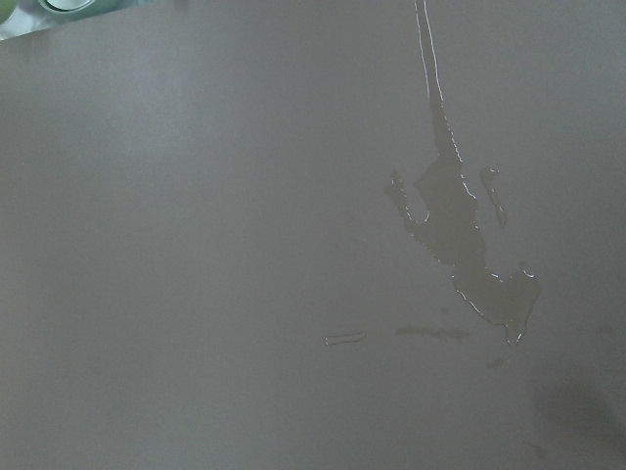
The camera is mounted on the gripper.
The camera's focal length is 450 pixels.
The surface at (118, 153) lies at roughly 0.48 m from the camera.
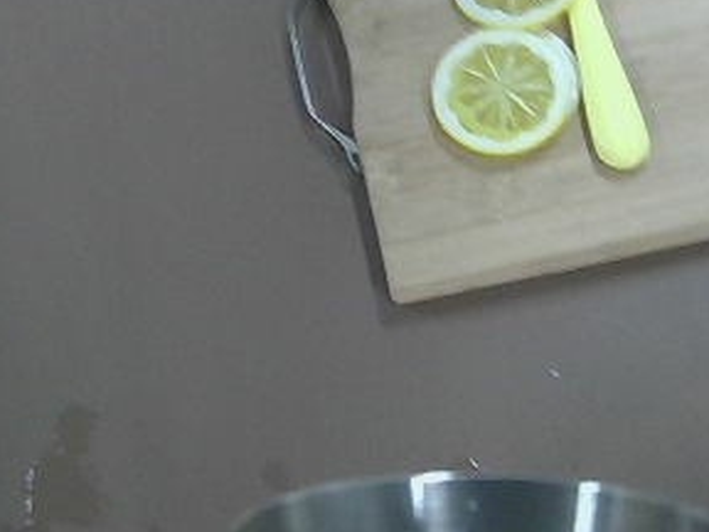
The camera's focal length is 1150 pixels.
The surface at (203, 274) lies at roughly 0.49 m from the camera.
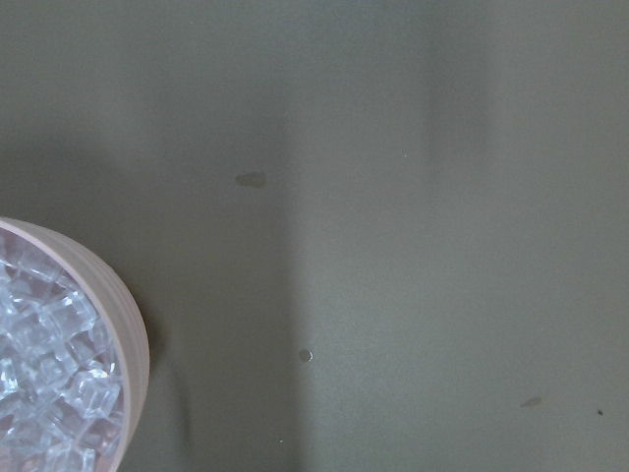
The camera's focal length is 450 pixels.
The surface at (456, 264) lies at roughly 0.33 m from the camera.
